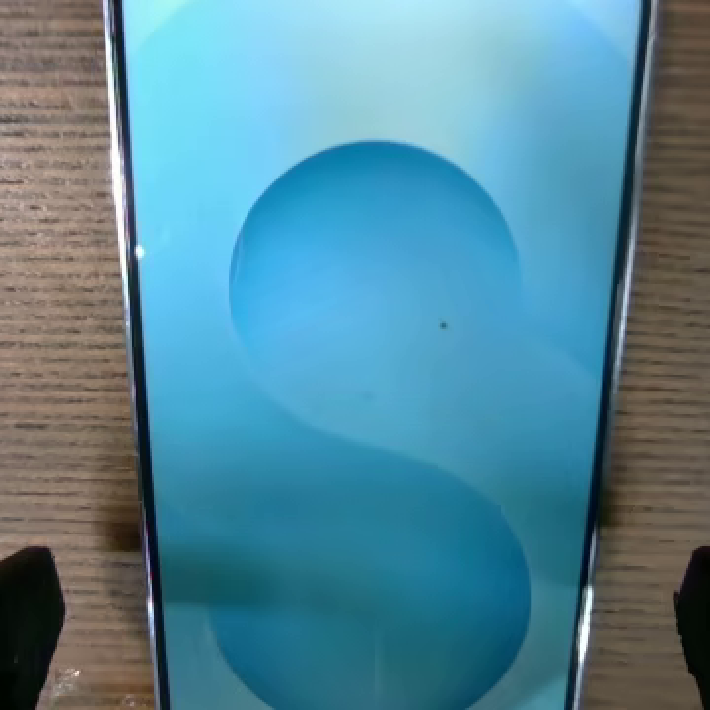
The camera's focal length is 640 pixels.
1. Sideways distance, fingertips to the phone at column 377, row 150? Roughly is fine. Reply in plain English.
Probably 1 millimetre right.
2. What is the remaining forward travel for the fingers to reach the phone at column 377, row 150? Roughly is fine. Reply in plain English.
Approx. 20 millimetres.
3. I'm the arm. In my wrist camera, how far is the phone at column 377, row 150 above or below where I'm pointing? Roughly is fine. Reply in plain English.
59 millimetres up in the wrist view.
